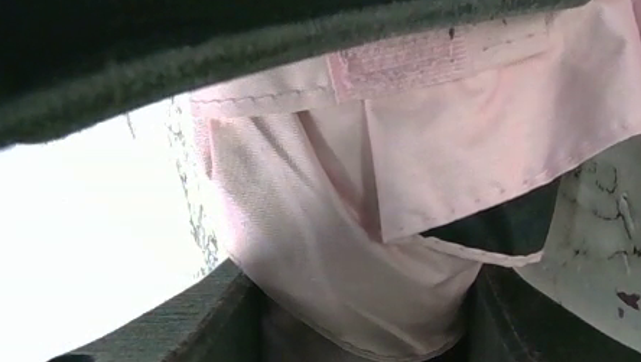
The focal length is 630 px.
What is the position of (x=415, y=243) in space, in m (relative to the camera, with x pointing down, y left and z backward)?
(0.009, -0.014, -0.093)

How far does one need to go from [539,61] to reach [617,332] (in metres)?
0.07

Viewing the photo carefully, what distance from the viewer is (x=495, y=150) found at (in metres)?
0.09

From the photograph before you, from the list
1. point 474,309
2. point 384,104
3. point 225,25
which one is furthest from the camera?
point 474,309

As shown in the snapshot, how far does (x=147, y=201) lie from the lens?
0.33 meters

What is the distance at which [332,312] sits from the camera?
10.3cm

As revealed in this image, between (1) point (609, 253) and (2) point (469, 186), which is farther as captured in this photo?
(1) point (609, 253)

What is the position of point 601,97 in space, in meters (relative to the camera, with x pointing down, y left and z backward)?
(-0.012, -0.041, -0.086)

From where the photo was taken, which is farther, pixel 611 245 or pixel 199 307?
pixel 611 245

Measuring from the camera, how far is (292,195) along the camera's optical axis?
96 mm

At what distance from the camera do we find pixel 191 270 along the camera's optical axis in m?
0.31

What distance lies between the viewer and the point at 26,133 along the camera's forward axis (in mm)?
44

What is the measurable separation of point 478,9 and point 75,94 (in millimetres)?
43

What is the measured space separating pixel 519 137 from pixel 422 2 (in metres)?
0.03

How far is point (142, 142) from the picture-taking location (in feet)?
1.02

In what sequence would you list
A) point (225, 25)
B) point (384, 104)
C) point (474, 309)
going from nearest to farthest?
point (225, 25) < point (384, 104) < point (474, 309)

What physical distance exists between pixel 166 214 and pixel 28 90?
0.27 meters

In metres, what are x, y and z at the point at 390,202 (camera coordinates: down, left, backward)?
(0.003, -0.010, -0.087)

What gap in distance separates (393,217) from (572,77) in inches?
1.30

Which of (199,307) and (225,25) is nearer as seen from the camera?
(225,25)

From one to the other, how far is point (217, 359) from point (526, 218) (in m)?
0.05

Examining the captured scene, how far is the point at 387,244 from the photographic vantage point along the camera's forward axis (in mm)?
93

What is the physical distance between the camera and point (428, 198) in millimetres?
85
